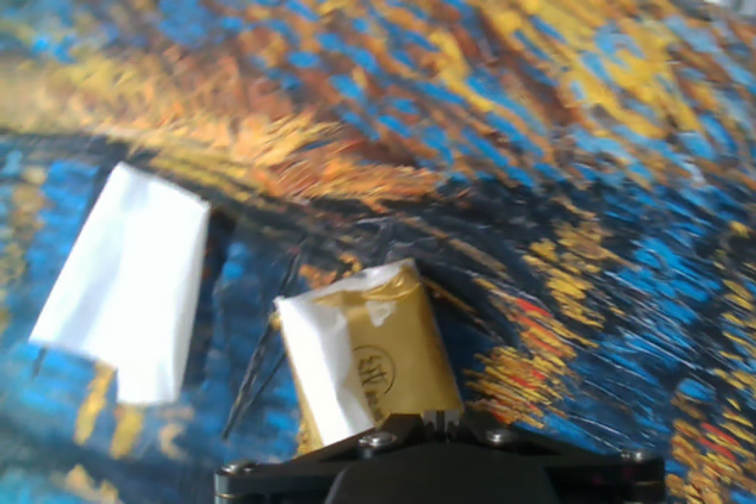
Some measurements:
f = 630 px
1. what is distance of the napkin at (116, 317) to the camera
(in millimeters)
422
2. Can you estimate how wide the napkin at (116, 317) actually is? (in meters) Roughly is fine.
0.09
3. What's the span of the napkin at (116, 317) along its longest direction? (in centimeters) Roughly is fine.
13
